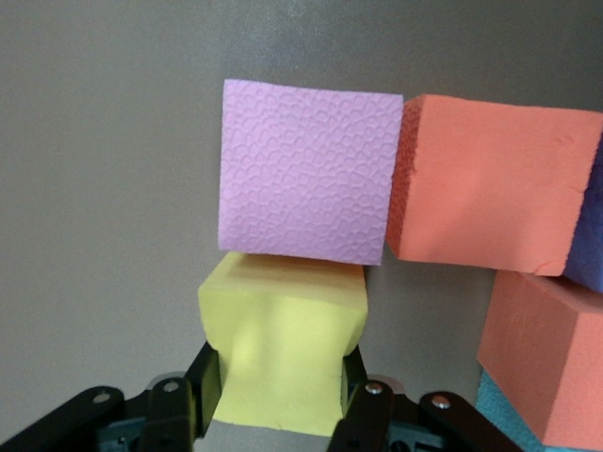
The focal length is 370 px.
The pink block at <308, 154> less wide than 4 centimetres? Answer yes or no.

no

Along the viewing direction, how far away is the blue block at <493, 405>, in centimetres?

Depth: 19.6 centimetres.

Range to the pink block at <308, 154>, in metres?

It's about 0.125 metres away.

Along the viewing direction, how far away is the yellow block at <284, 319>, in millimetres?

Its depth is about 132 millimetres.

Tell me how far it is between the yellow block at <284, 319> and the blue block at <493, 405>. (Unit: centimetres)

~14.1 centimetres

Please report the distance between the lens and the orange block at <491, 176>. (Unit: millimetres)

127 millimetres, roughly.

